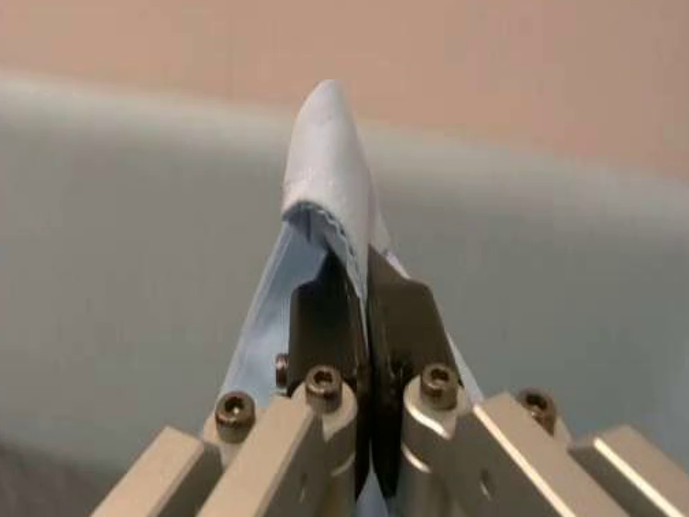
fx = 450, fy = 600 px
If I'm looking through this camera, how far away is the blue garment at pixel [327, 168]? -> ~5.1in
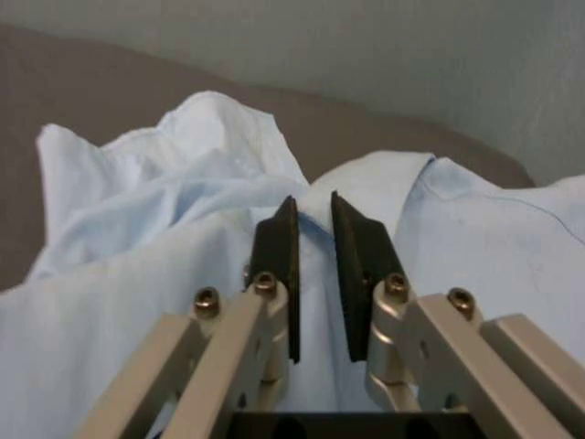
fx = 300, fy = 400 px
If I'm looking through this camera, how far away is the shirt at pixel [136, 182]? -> ~8.9in
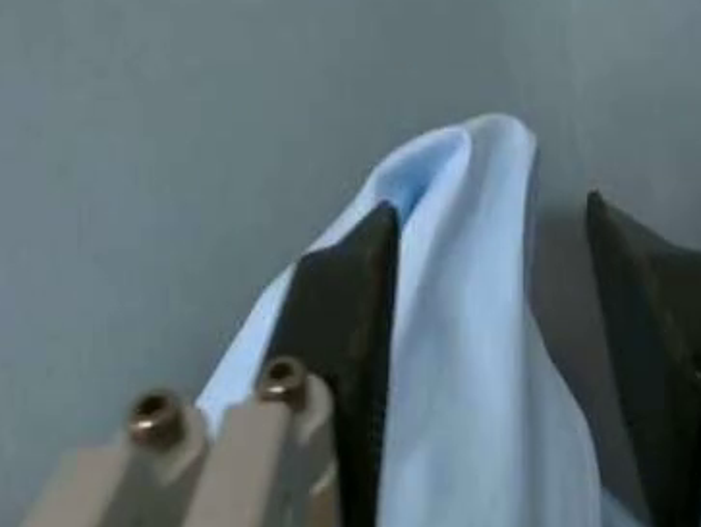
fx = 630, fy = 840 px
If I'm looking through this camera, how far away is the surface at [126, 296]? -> ~17.3in
